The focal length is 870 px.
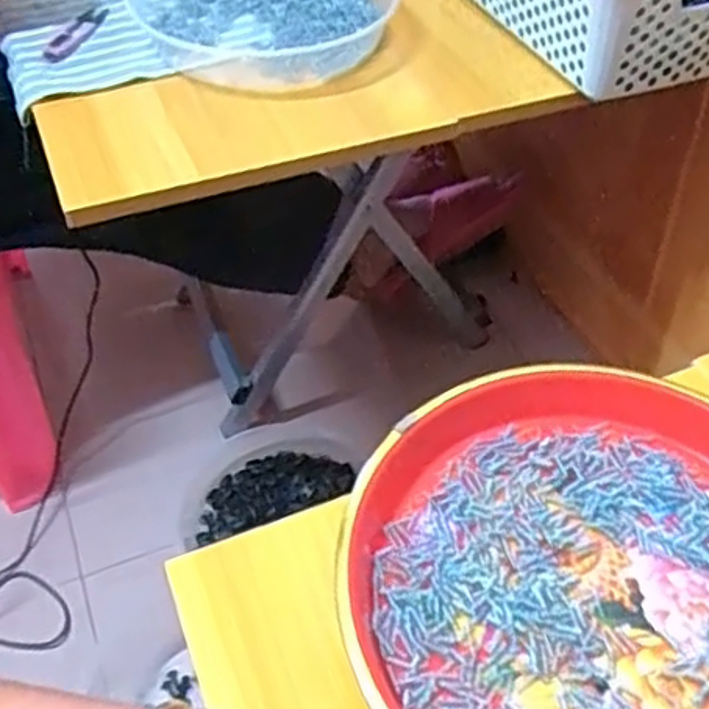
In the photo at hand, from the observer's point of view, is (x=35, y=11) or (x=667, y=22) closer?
(x=667, y=22)

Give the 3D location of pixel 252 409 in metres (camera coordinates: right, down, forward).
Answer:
(-0.125, 0.067, 1.084)

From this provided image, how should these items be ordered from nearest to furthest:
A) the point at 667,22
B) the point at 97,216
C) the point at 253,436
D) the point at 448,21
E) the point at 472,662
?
the point at 472,662
the point at 97,216
the point at 667,22
the point at 448,21
the point at 253,436

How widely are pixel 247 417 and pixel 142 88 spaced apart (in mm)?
472

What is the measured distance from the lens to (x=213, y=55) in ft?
2.453

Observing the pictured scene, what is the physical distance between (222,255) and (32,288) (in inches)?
8.30

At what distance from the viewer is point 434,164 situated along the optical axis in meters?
1.138

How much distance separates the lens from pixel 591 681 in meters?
0.355

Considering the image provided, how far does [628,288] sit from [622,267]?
0.030 m

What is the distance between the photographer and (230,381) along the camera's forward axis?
42.52 inches

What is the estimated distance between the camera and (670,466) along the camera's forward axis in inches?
16.90

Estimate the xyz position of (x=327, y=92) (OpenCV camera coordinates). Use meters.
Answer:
(-0.023, -0.224, 0.733)

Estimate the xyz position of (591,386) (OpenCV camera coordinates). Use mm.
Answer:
(122, 16, 446)

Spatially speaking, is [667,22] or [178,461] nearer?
[667,22]

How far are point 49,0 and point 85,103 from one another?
7.05 inches

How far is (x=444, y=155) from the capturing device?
112.5cm

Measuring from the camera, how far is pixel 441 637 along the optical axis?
367 millimetres

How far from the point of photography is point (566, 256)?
3.944 feet

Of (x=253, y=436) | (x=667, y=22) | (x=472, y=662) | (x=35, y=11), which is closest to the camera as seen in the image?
(x=472, y=662)

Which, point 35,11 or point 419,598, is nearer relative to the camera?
point 419,598

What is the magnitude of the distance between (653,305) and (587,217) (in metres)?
0.163

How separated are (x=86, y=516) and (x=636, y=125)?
802mm

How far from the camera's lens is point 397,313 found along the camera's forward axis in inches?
45.37
